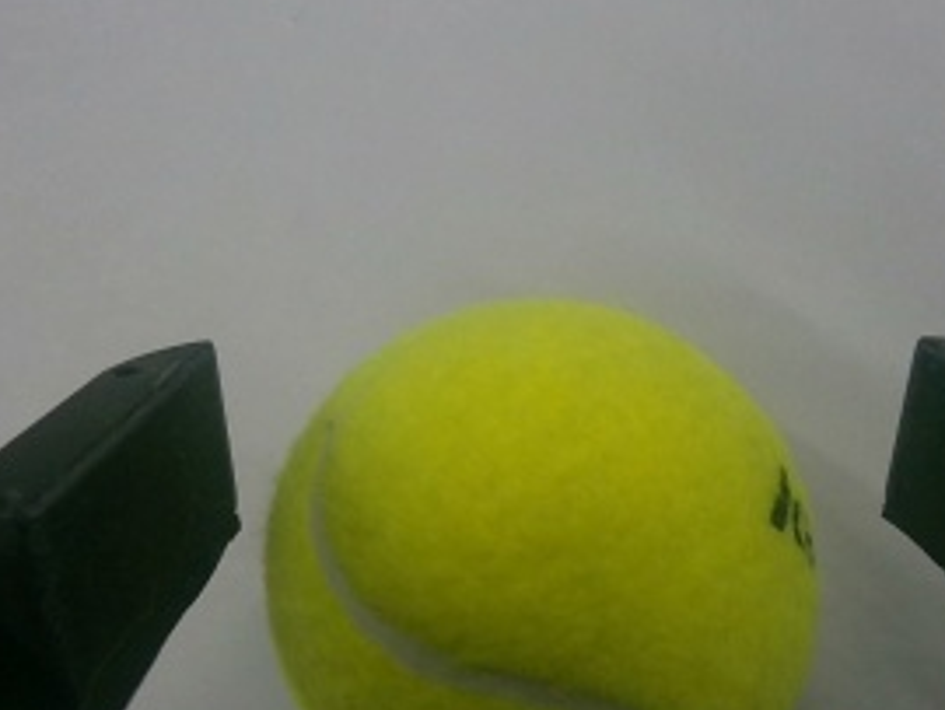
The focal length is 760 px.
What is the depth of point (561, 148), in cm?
16.0
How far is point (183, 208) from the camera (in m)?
0.18
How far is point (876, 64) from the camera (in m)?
0.15
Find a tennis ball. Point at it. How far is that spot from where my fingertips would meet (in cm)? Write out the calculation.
Where the fingertips would meet: at (566, 435), depth ≈ 11.2 cm
Tennis ball: at (540, 578), depth ≈ 6.8 cm
Forward = object depth - fingertip depth = 6.8 - 11.2 = -4.4 cm
Right of the fingertips ≈ -0.6 cm
Down from the fingertips ≈ 1.0 cm
Total distance = sqrt(forward^2 + right^2 + down^2) = sqrt((-4.4)^2 + (-0.6)^2 + 1.0^2) = 4.6 cm
